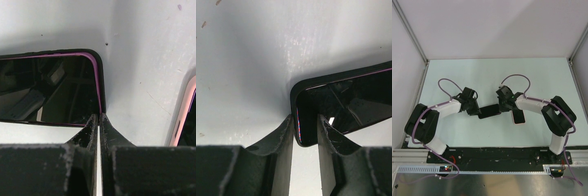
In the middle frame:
<question>Assess if the point at x=241, y=52 is at a larger distance from the camera than the black phone case at x=295, y=88. Write 1 for yes and 0 for no.</question>
<answer>0</answer>
<question>How far apart are the black phone case at x=295, y=88 and the point at x=307, y=78 in real space, point to point? Give it in meters.</question>
<answer>around 0.014 metres</answer>
<question>Does the point at x=264, y=176 lie beyond 0.1 metres of the camera? Write 1 for yes and 0 for no.</question>
<answer>0</answer>
<question>the point at x=382, y=68 vs the point at x=274, y=152, which is further away</question>
<answer>the point at x=382, y=68</answer>
